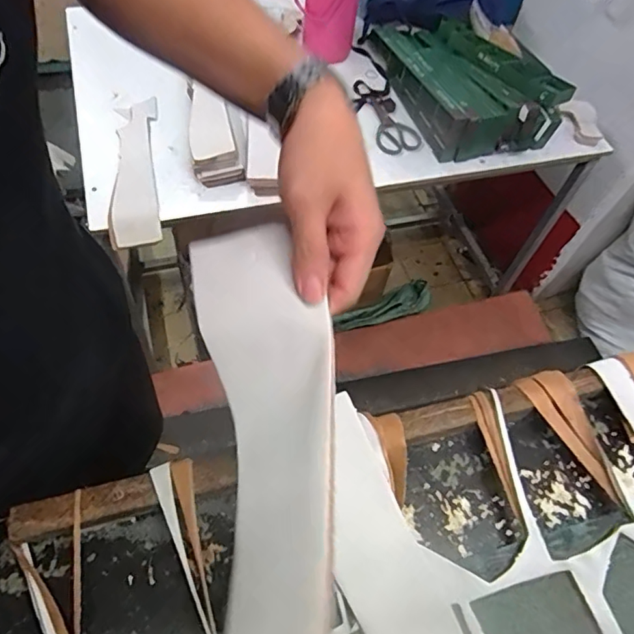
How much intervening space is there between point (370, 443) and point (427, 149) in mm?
924

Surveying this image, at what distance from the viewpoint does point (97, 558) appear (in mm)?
424

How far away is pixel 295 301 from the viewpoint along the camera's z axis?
32.8 cm

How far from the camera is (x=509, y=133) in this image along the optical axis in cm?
118.4

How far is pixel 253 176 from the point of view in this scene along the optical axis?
106.9cm

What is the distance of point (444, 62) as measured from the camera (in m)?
1.324

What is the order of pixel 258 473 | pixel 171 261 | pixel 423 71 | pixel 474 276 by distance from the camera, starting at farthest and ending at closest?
pixel 474 276
pixel 171 261
pixel 423 71
pixel 258 473

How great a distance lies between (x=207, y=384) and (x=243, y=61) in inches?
52.12

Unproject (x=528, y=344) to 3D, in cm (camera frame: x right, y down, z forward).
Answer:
(67.6, 8.8, 167.4)

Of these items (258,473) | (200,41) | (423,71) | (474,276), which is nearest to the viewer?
(258,473)

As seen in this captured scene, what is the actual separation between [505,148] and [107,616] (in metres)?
1.176

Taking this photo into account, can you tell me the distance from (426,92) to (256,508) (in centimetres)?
116.1

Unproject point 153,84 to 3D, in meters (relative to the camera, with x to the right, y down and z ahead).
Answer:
(-0.397, -0.561, 1.244)

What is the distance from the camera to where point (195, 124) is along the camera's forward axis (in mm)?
1060

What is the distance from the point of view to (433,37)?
53.68 inches

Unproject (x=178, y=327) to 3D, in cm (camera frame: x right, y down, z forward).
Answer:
(-47.0, 3.5, 171.2)

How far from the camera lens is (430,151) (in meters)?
1.209

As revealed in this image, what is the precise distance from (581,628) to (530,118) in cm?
104.5

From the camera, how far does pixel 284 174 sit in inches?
12.61

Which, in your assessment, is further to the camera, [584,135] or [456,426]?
[584,135]

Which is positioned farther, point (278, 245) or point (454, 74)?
point (454, 74)

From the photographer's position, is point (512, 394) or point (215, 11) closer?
point (215, 11)

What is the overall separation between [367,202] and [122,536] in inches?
13.71
